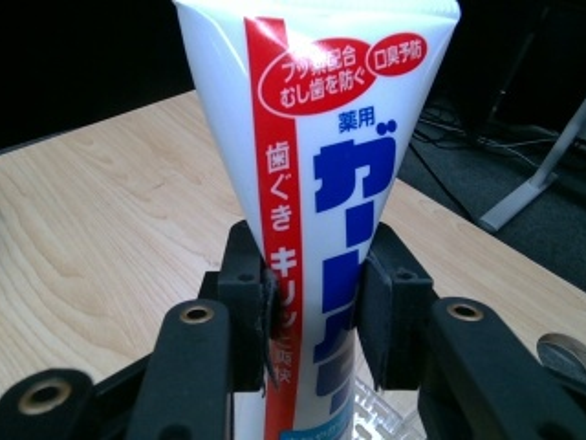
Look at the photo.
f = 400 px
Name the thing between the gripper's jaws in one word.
Toothpaste
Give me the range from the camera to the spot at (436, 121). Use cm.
It's about 185.5 cm away.
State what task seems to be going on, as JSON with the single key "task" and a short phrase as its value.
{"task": "grasping a toothpaste tube"}
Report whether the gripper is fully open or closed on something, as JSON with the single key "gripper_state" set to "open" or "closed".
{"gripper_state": "closed"}
